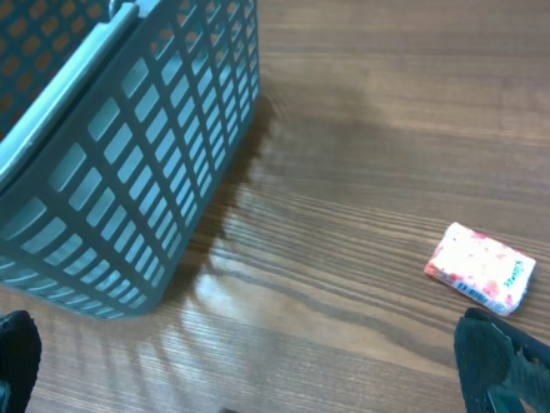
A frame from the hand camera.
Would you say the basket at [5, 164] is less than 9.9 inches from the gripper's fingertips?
yep
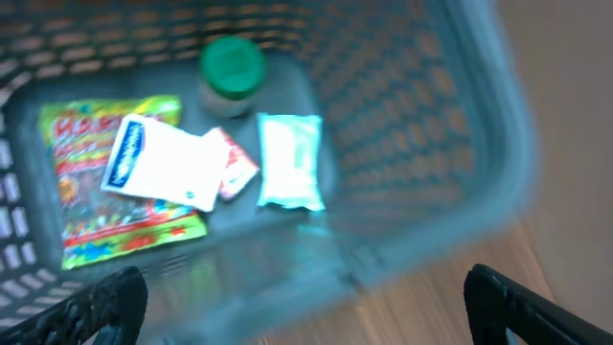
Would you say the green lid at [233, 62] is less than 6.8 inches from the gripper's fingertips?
nope
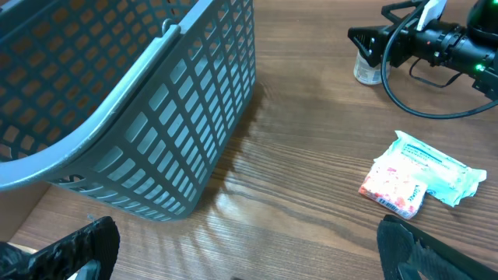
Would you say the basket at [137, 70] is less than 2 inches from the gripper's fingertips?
nope
